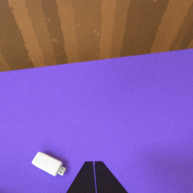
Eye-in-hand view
The plug lies roughly 70 millimetres from the fingertips.
